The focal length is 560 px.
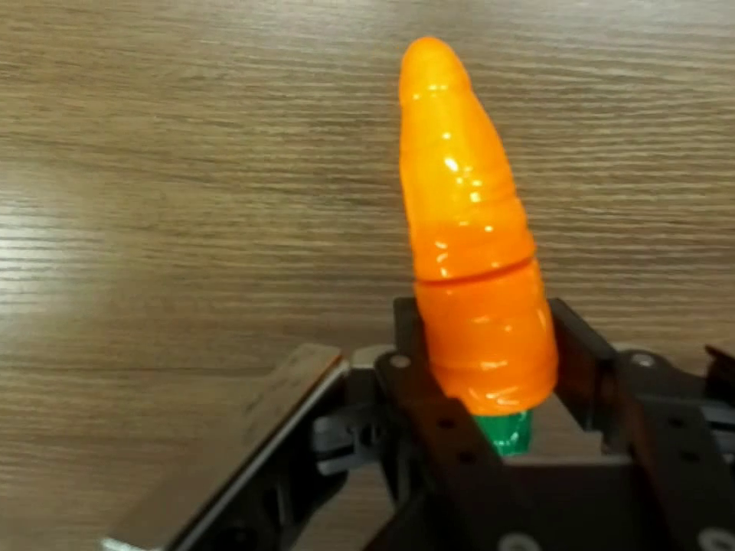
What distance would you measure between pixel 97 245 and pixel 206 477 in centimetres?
15.6

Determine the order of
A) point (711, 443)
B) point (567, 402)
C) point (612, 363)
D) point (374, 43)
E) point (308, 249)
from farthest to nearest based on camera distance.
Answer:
point (308, 249)
point (374, 43)
point (567, 402)
point (612, 363)
point (711, 443)

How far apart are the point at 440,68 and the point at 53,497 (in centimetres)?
24.6

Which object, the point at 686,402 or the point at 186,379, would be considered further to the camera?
the point at 186,379

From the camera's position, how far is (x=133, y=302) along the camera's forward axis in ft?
0.742

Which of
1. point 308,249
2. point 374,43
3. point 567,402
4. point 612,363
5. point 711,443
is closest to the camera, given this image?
point 711,443

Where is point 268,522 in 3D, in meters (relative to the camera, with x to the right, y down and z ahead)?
(-0.015, 0.039, 0.088)

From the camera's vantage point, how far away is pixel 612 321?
0.722 feet

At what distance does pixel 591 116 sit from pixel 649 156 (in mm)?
27

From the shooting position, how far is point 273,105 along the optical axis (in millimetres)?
202

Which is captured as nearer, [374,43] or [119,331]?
[374,43]

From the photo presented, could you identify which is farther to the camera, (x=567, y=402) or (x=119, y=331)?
(x=119, y=331)

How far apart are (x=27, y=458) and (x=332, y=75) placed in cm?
20.8

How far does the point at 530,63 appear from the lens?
19.5 cm

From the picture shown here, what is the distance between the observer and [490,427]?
146mm

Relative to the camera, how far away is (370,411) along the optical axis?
0.118 m

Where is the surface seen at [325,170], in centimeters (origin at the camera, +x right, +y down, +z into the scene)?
(-1.5, -3.9, 20.8)

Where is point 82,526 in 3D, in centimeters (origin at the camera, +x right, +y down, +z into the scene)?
(-13.0, 11.5, 26.1)

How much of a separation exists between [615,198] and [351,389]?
5.44 inches

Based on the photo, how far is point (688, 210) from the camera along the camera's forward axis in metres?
0.207

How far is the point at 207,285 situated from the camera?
223 millimetres

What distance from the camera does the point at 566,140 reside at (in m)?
0.202

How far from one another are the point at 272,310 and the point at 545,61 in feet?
0.451
